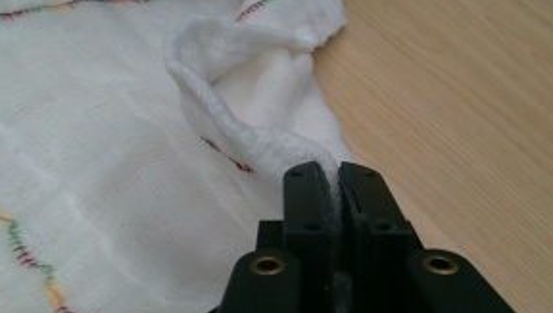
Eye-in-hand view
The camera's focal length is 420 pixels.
I need to know which of the point at <325, 250> and the point at <536, 288> is farther from the camera.
the point at <536, 288>
I need to know which of the point at <406, 135> and the point at <135, 160> is farther from the camera.
the point at <406, 135>
I need to know which of the point at <317, 152> and the point at <365, 250> is farther from the camera.
the point at <317, 152>
Quick one: depth of the point at <152, 154>?
17.7 centimetres
